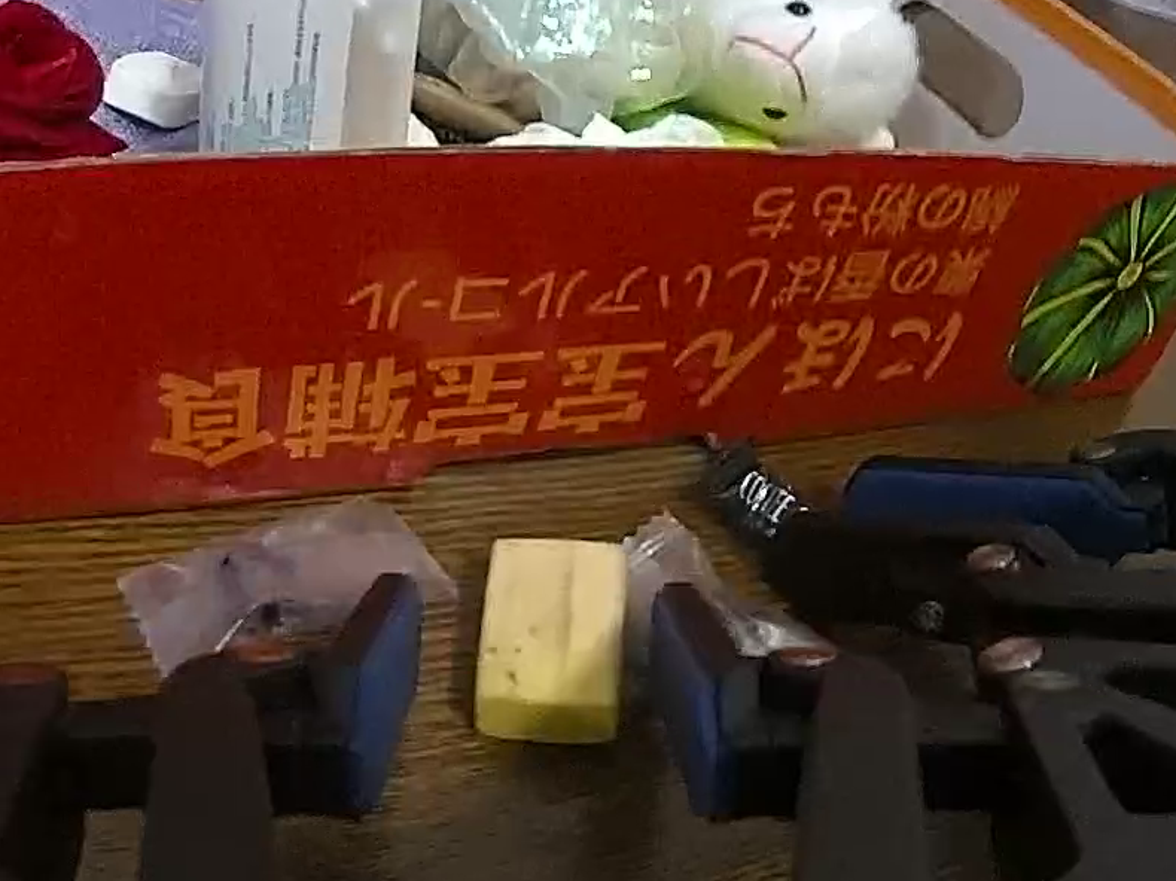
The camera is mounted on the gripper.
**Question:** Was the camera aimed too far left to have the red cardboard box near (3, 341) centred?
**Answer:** No.

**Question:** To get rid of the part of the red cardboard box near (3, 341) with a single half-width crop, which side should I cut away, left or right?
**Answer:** Left.

